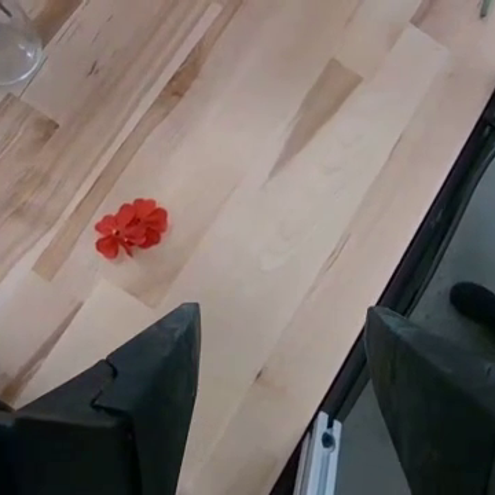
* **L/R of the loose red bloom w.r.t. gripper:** left
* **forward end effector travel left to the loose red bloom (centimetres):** 20.4
